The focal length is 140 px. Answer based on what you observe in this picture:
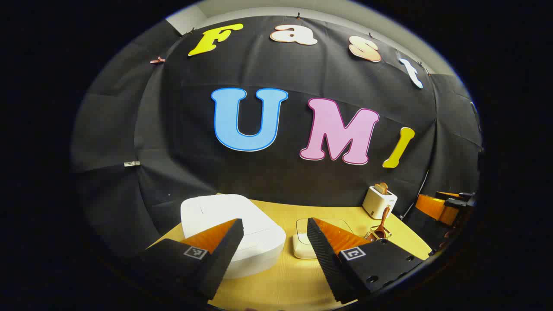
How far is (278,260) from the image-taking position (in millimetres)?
349

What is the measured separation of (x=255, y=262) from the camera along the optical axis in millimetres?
213

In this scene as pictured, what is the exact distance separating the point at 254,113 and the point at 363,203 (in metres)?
0.861

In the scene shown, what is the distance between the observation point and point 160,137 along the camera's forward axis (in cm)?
56.5

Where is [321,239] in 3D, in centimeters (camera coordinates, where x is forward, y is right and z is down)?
(9.1, 3.7, 7.4)

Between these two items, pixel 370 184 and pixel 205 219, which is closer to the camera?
pixel 205 219

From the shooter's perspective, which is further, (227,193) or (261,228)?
(227,193)

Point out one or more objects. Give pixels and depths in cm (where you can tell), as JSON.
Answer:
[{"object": "white rice cooker", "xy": [259, 235], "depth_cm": 26.3}, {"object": "white toaster", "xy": [379, 202], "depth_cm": 56.6}, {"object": "chopstick holder", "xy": [378, 234], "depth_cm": 30.9}, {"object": "pale wooden tabletop", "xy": [277, 285]}]

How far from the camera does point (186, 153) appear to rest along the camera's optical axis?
25.02 inches

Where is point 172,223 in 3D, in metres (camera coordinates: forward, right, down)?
(0.618, -0.678, 0.479)

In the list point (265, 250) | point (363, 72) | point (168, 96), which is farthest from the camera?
point (168, 96)

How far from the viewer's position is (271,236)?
266mm

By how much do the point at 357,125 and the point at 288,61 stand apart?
0.434m

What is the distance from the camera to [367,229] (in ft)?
1.662

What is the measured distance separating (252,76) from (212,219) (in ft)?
1.956

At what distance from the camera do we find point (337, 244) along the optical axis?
77mm

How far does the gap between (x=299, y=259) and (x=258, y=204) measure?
444 millimetres

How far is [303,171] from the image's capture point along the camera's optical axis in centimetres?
63.9
